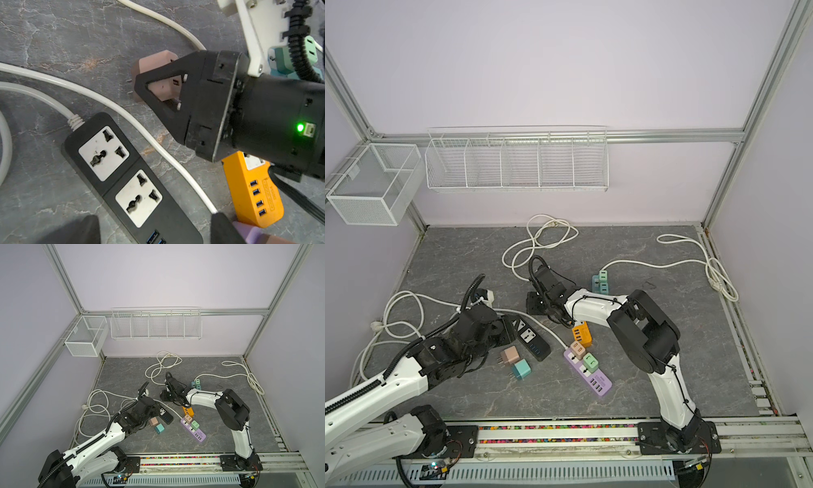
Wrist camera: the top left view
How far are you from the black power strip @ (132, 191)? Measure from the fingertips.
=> About 105 millimeters
